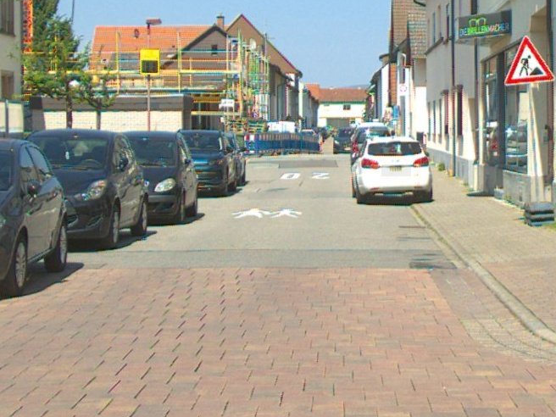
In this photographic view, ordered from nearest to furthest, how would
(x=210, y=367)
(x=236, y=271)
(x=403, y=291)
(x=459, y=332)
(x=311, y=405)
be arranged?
(x=311, y=405)
(x=210, y=367)
(x=459, y=332)
(x=403, y=291)
(x=236, y=271)

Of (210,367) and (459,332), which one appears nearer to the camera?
(210,367)

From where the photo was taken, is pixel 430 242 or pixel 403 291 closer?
pixel 403 291

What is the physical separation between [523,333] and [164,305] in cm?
368

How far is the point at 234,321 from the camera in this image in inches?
458

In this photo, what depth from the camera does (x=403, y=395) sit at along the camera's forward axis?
800cm

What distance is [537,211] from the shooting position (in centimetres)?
2174

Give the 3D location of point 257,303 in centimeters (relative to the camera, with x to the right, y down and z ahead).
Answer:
(-19, 84, 1290)

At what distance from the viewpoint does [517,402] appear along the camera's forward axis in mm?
7641

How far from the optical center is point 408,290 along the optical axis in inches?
555

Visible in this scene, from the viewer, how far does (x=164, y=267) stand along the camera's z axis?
17.1 m

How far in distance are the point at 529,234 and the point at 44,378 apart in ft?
40.3

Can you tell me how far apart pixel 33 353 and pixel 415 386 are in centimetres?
314

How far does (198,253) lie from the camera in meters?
18.7

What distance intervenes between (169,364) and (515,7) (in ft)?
66.3

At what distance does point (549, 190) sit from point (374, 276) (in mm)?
7964

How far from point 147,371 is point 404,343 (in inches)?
84.3

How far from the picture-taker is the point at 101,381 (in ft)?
28.6

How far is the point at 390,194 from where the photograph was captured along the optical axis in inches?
1270

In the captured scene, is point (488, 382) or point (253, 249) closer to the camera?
point (488, 382)

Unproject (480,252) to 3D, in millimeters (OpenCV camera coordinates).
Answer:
(2701, 559, 18184)

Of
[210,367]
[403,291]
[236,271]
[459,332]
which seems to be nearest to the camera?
[210,367]

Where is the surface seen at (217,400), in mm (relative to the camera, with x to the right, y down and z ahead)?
(-338, 1038, 7923)
